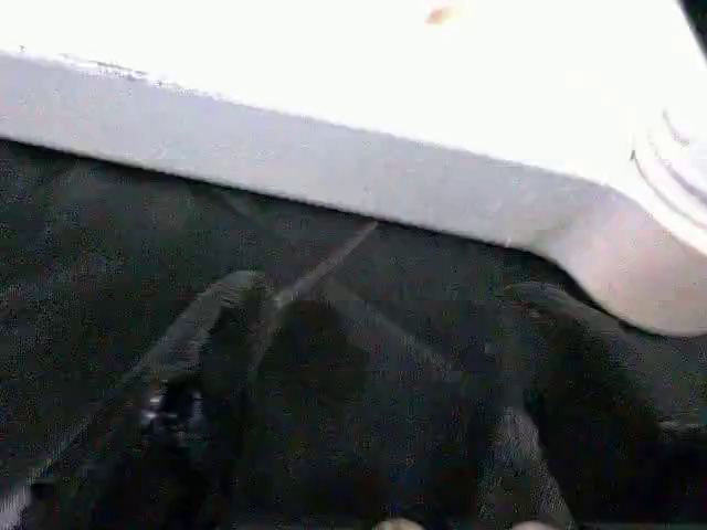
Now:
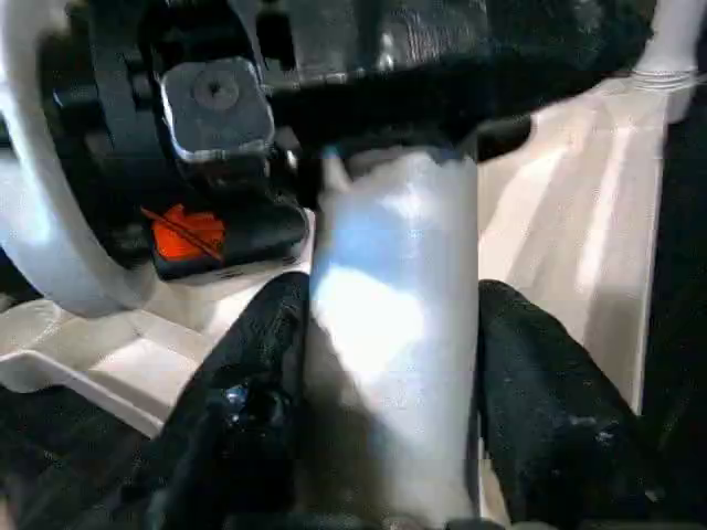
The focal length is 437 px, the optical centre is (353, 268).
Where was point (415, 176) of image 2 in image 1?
out of view
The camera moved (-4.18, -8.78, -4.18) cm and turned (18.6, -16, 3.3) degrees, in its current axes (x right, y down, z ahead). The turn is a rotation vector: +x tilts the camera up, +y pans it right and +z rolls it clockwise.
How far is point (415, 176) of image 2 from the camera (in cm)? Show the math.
In image 1: out of view, so can't triangulate
Depth ~ 9.4 cm
